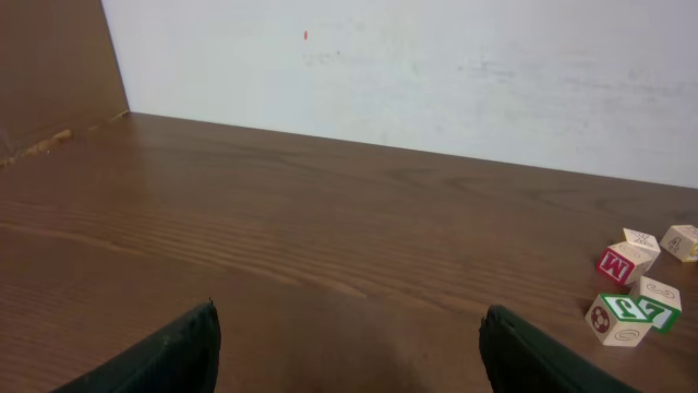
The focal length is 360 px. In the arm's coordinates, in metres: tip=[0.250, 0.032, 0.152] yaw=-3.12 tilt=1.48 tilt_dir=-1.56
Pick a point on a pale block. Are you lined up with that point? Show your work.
Pale block: pixel (644, 240)
Going straight down, the gripper lands: below the image
Gap right in the image ≈ 0.321 m
Gap up in the image ≈ 0.230 m
Image right, in the arm's axes = (cos(yaw), sin(yaw)) = (cos(-3.12), sin(-3.12)) = (-1.000, -0.022)
Image up, in the arm's axes = (-sin(yaw), cos(yaw)) = (0.022, -1.000)
Move = gap right · image right + gap up · image up = 0.321 · (-1.000, -0.022) + 0.230 · (0.022, -1.000) = (-0.316, -0.237) m
Goal = tip + move = (0.250, 0.032) + (-0.316, -0.237) = (-0.066, -0.205) m
Length of the move = √((-0.316)² + (-0.237)²) = 0.395 m
Lined up (within 0.02 m)? 0.395 ≥ 0.02, so no
